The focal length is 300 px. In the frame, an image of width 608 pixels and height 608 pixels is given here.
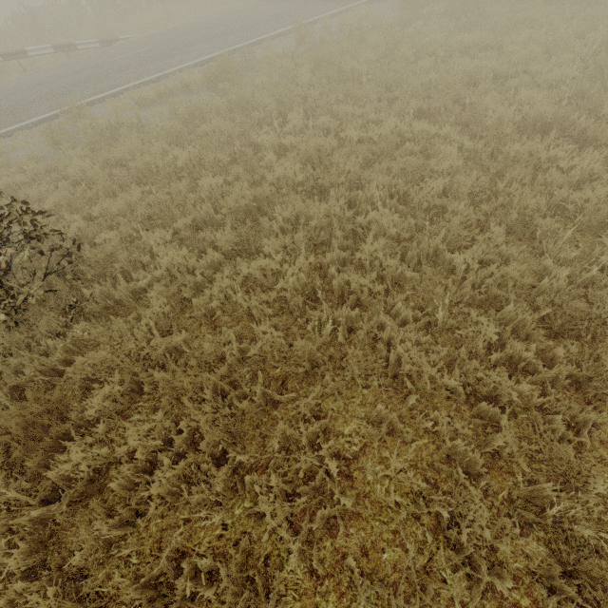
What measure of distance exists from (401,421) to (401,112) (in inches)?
240

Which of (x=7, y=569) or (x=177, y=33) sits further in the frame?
(x=177, y=33)

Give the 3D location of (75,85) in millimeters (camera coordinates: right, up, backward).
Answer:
(-8091, 7721, -10766)

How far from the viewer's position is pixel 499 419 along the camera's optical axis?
2807 millimetres

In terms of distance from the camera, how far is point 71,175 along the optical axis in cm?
639

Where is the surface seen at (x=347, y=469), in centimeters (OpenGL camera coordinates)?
(41, -156, -286)

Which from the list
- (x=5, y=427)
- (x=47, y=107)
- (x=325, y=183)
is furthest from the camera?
(x=47, y=107)

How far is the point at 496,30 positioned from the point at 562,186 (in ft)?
23.4

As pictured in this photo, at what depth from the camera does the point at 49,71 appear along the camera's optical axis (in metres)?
12.7

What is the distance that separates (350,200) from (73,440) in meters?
4.87

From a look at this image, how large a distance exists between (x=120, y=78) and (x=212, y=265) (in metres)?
10.8

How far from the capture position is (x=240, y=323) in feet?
12.9

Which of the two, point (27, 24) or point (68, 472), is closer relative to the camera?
point (68, 472)

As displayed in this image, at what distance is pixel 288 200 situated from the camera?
5.10 meters

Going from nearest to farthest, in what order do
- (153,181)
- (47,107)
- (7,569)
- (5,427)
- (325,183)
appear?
(7,569)
(5,427)
(325,183)
(153,181)
(47,107)

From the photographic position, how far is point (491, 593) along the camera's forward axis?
224cm

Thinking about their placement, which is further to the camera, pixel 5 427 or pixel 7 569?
pixel 5 427

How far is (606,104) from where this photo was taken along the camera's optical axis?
496 centimetres

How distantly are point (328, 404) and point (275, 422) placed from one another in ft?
1.95

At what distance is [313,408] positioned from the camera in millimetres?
3244

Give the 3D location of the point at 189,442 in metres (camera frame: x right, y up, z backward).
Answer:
(-1.20, -1.45, -3.18)

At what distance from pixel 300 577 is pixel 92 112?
41.7 ft

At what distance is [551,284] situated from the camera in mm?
3383
